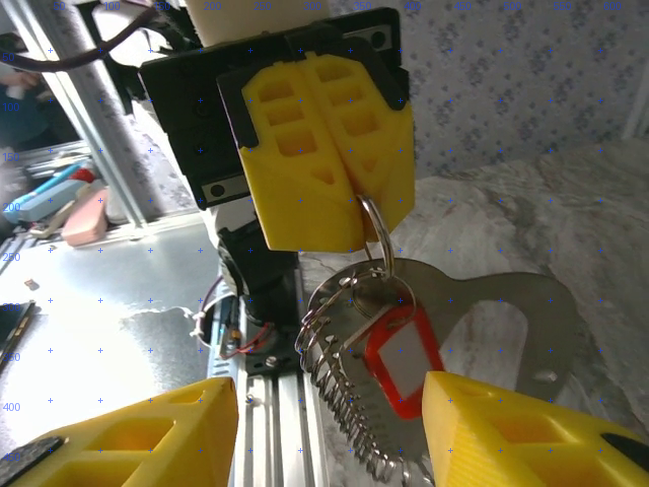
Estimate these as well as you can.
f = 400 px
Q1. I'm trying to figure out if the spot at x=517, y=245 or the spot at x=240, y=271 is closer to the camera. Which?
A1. spot at x=240, y=271

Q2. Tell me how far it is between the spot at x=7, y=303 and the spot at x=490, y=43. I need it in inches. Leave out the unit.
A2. 36.2

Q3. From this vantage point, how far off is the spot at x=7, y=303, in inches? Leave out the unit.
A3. 25.5

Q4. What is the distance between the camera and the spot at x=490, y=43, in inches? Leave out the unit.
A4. 26.4

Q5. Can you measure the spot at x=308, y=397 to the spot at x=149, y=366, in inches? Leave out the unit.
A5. 8.6

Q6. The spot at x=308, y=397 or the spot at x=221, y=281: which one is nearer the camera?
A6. spot at x=308, y=397

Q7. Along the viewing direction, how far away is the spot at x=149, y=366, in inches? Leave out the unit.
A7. 19.9

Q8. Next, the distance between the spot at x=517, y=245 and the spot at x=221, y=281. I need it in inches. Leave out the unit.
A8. 17.5

